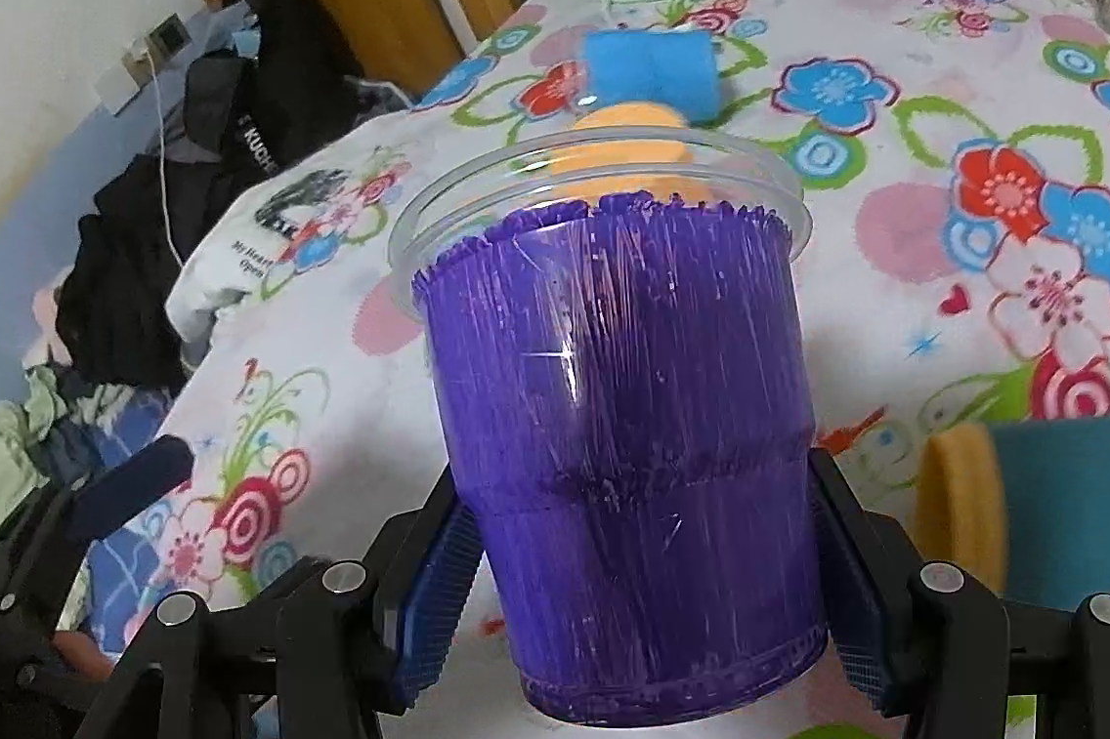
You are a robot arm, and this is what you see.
Input: Could you tell me the width of the purple plastic cup?
Output: 5.5 cm
Input: What depth would a depth sensor at the camera report for the purple plastic cup?
Output: 7.3 cm
